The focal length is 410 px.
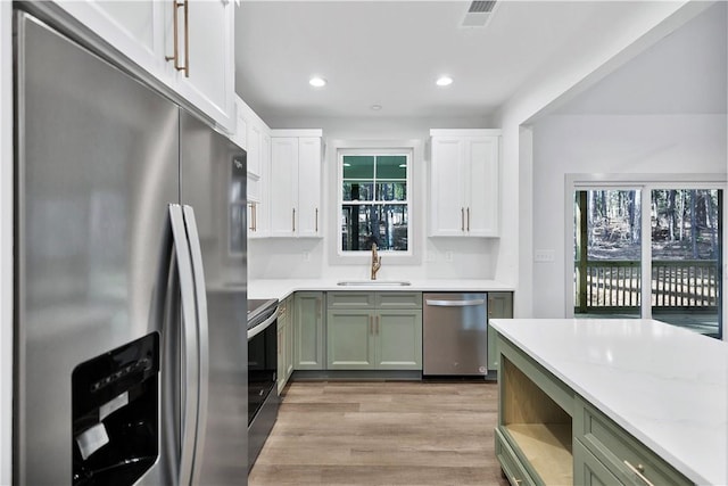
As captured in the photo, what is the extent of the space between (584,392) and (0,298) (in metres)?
1.44

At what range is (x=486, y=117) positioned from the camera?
4426 mm

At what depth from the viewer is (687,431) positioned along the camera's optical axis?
1.00 m

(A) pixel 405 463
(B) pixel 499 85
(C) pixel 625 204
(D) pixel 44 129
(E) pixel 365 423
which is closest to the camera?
(D) pixel 44 129

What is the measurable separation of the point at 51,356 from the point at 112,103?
0.47 m

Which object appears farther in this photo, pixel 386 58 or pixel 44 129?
pixel 386 58

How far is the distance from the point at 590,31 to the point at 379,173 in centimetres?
245

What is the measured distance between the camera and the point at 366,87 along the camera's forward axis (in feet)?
11.6

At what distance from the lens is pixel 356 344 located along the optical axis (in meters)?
3.82

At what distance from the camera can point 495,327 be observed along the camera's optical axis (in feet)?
7.41

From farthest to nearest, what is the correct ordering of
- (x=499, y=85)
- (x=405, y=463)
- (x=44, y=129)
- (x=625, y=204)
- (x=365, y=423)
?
1. (x=625, y=204)
2. (x=499, y=85)
3. (x=365, y=423)
4. (x=405, y=463)
5. (x=44, y=129)

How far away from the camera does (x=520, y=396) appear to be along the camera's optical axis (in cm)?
220

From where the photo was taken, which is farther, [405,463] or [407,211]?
[407,211]

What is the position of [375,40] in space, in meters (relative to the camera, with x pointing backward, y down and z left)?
(-2.70, -1.32, -0.08)

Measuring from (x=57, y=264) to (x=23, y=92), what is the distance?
262 mm

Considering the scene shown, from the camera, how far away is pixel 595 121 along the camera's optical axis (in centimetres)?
413

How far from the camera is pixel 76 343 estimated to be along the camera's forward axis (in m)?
0.70

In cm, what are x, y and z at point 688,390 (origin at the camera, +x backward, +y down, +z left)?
(-125, 45, -98)

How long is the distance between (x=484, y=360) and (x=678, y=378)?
97.9 inches

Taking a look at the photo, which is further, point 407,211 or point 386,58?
point 407,211

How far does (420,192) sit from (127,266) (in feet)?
12.6

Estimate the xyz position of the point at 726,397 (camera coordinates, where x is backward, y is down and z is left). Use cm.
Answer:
(-120, 45, -105)

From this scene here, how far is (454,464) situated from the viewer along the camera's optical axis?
2398 mm
